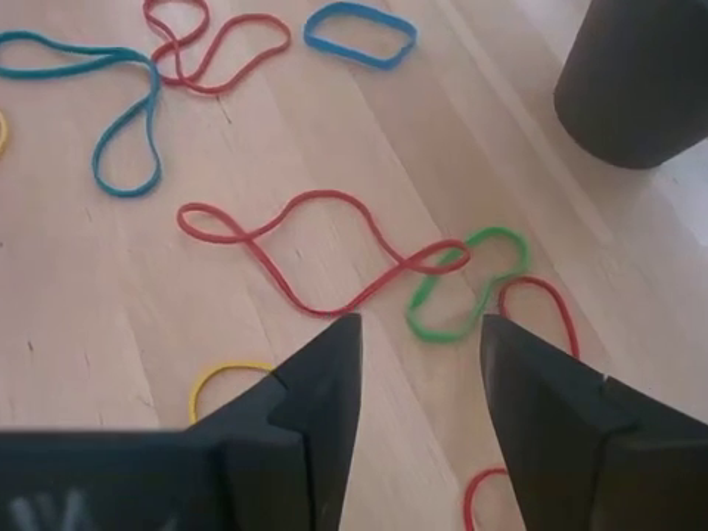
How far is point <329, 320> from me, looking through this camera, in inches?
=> 8.0 inches
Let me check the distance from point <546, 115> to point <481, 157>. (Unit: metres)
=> 0.060 metres
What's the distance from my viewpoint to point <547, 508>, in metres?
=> 0.072 metres
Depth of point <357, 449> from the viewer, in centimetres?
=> 18.1 centimetres
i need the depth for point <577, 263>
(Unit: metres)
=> 0.236 metres
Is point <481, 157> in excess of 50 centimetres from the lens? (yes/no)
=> No
